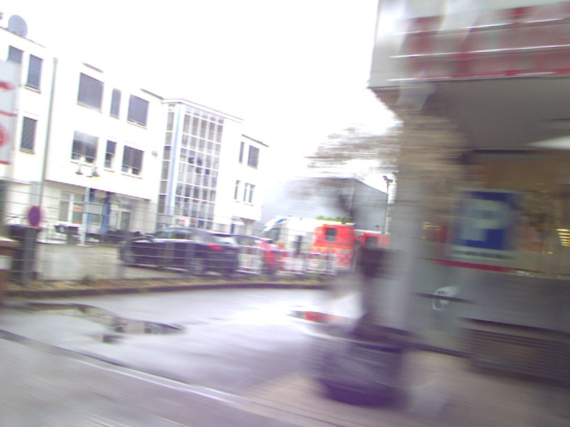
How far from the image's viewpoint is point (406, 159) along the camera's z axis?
5.19 m

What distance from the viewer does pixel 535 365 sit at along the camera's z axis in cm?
701

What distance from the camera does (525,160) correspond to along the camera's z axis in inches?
334

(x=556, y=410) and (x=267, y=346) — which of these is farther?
(x=267, y=346)

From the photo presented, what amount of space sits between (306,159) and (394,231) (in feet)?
4.54

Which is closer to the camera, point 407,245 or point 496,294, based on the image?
point 407,245

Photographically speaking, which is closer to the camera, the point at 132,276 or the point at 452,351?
the point at 452,351

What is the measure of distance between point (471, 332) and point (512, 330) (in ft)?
1.59

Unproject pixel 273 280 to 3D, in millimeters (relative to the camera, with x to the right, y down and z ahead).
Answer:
(-412, 2208, 18779)

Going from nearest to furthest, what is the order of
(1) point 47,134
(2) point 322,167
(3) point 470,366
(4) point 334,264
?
(2) point 322,167
(3) point 470,366
(4) point 334,264
(1) point 47,134

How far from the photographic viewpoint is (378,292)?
554 centimetres

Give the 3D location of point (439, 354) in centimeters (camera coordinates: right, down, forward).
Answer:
(232, 205, 838)

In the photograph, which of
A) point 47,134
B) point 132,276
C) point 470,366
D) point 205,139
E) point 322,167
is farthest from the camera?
point 205,139

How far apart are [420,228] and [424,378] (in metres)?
1.88

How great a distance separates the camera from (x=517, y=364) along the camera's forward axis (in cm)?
708

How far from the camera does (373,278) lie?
5.30 metres

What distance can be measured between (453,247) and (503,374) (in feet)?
6.57

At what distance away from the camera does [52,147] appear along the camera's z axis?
29.6m

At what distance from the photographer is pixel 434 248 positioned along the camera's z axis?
28.6 feet

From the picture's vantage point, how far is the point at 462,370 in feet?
24.2

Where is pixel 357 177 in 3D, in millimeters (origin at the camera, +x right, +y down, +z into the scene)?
(662, -314, 5257)

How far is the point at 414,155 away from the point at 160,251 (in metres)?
9.25

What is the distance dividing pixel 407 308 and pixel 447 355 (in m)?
2.74
